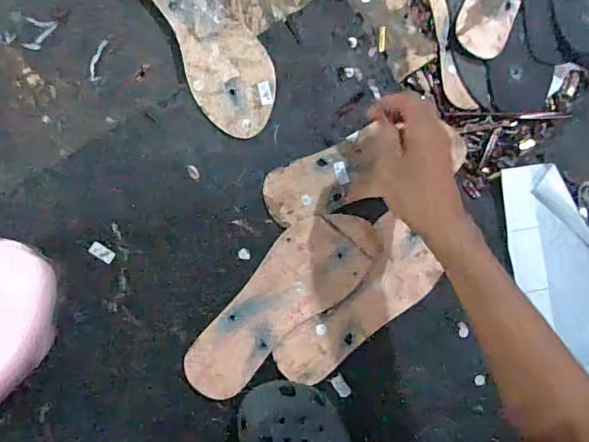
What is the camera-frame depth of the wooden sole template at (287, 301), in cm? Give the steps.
Edge pixels: (192, 388), (361, 219)
Actual size across the view ≈ 25.0 cm
Size in the image = sqrt((361 - 192)^2 + (388 - 219)^2) = 239 px
Focal length ≈ 460 px
Depth = focal length * actual size / size in the image = 460 * 25.0 / 239 = 48.1 cm
